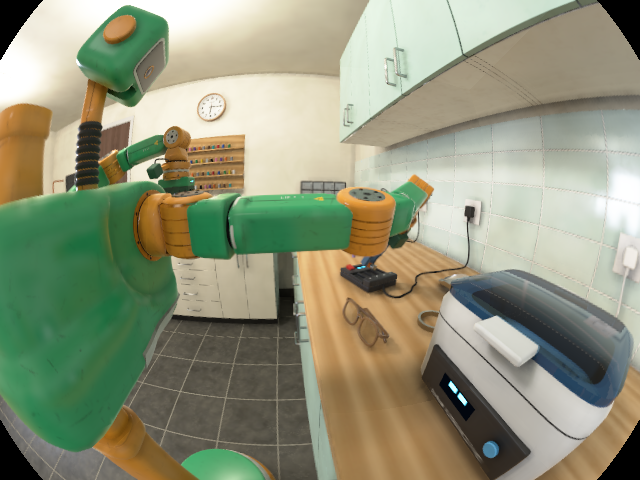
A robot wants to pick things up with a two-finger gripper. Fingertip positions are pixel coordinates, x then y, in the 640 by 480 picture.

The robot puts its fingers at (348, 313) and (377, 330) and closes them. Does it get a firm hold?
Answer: No

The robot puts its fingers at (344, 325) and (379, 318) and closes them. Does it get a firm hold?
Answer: Yes

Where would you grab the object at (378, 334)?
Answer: [[351, 332], [375, 315]]

